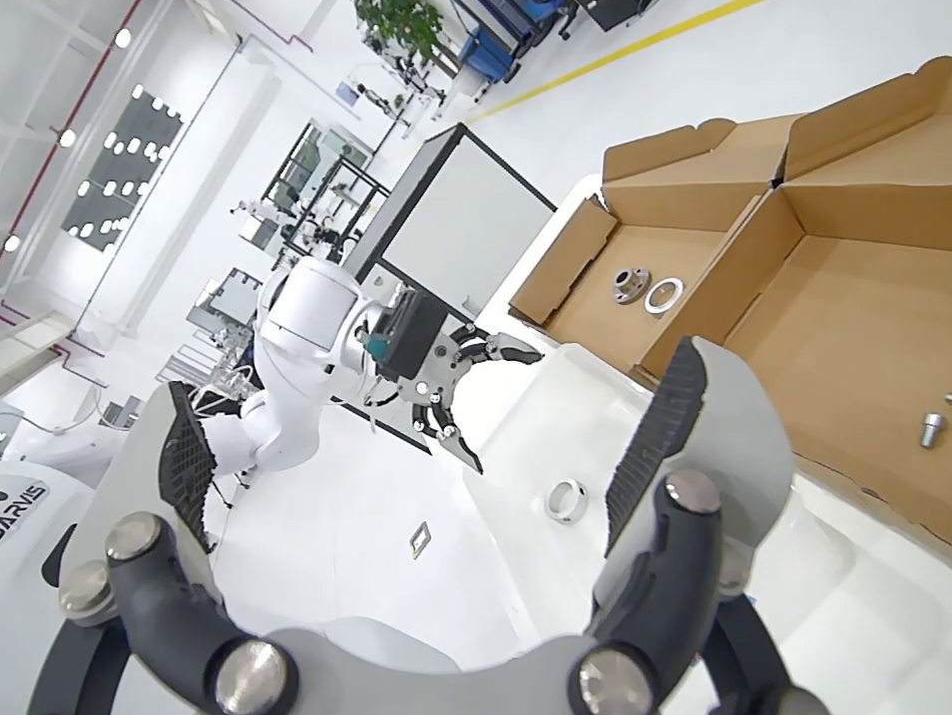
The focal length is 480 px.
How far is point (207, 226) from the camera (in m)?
5.615
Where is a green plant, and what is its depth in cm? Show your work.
Pixel: (394, 14)
Edges: (353, 5), (439, 31)
Span in pixels = sqrt((439 - 353)^2 + (31 - 5)^2) = 90 px
Real span ≈ 91.9 cm
Depth = focal length * real span / span in pixels = 480 * 91.9 / 90 = 490.1 cm
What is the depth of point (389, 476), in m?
2.770
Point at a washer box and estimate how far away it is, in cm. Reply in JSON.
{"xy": [674, 191], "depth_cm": 57.8}
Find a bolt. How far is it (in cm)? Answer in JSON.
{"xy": [932, 422], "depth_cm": 29.1}
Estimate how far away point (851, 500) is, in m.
0.281
